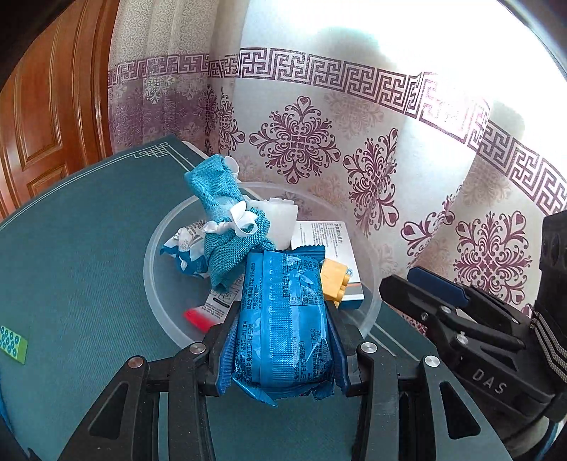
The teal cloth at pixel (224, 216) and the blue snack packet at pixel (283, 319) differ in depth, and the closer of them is the blue snack packet.
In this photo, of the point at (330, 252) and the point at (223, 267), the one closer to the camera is the point at (223, 267).
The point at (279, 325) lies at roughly 9.7cm from the camera.
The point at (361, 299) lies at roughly 17.8cm from the camera.
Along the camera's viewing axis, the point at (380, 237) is 21.1cm out.
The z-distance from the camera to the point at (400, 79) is 16.2cm.
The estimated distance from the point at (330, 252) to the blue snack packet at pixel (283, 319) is 12.7cm.
